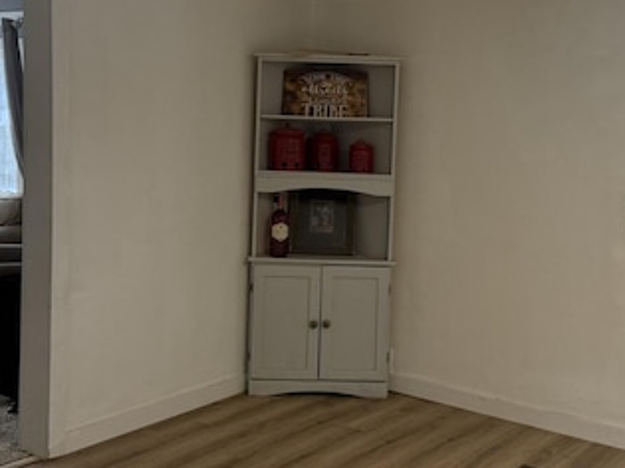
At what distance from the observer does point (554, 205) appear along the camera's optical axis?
4.26m

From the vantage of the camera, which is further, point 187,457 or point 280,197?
point 280,197

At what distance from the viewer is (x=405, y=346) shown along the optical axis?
4.84 meters

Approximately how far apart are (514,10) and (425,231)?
1244 millimetres

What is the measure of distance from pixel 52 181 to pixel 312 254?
164 cm

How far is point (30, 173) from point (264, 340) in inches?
64.0

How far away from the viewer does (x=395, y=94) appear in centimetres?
463

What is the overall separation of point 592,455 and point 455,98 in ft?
6.08

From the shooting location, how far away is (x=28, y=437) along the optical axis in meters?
3.83

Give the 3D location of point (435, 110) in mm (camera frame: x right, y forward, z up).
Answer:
(657, 4610, 665)

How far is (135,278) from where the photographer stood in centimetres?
409

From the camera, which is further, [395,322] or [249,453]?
[395,322]

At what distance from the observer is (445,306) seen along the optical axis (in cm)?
468

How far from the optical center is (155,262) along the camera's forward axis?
13.8ft

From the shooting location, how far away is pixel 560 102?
13.8ft

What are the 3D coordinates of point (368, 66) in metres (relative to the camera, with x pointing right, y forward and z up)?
(0.31, 4.78, 0.94)

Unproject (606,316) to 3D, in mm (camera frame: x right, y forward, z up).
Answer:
(1388, 4170, -384)

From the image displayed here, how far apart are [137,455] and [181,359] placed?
65cm

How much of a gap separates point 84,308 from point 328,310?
1.38 m

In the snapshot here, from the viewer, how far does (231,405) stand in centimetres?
457
